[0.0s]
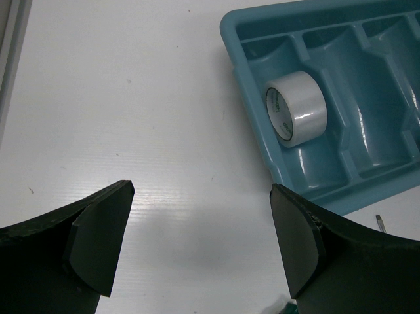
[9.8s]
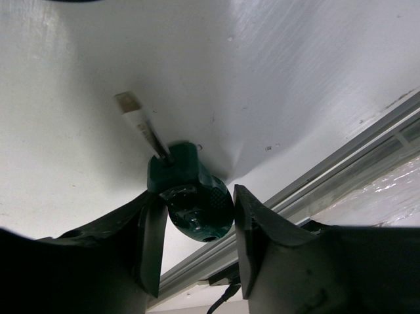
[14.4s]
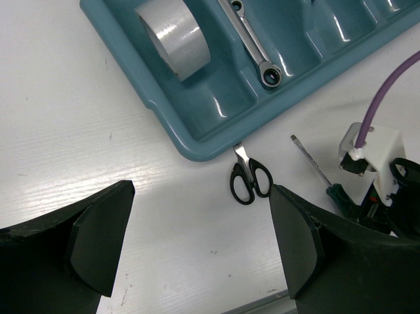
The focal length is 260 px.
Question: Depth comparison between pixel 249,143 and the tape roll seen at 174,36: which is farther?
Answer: Pixel 249,143

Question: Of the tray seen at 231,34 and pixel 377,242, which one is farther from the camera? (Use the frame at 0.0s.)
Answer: The tray seen at 231,34

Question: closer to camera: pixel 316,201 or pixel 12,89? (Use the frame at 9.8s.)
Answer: Pixel 12,89

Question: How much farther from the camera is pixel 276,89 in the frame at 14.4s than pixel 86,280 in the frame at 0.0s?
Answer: 11.4 in

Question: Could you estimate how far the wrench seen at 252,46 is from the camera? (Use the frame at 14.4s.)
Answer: 15.2 in

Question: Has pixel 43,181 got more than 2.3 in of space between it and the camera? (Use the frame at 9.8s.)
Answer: Yep

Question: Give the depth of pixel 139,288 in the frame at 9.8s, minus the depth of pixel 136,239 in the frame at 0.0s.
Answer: -10.2 in

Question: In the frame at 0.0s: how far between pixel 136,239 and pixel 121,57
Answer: 10.7 in

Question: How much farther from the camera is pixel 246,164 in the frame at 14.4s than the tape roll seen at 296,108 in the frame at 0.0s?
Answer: 2.0 in

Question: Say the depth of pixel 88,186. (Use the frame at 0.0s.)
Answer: 13.7 in

